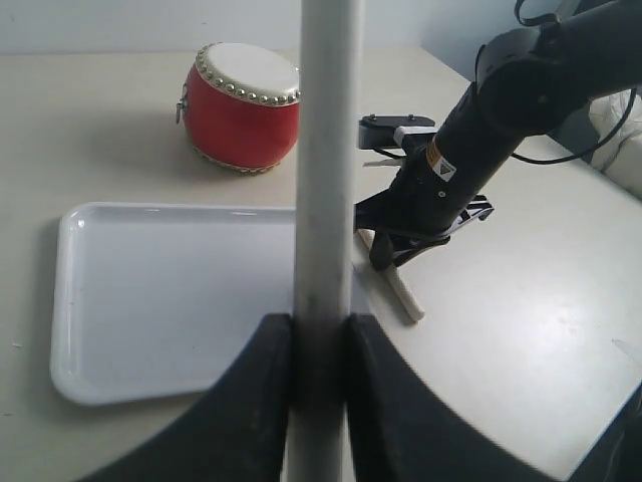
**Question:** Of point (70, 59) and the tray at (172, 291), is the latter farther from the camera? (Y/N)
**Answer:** N

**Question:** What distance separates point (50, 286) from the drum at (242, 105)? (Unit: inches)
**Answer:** 9.7 inches

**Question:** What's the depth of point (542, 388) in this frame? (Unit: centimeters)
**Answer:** 45.7 centimeters

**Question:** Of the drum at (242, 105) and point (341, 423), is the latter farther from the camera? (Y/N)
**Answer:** N

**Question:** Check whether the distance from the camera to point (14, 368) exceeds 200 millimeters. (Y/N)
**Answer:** Y

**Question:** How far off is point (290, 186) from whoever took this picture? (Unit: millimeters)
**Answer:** 576 millimeters

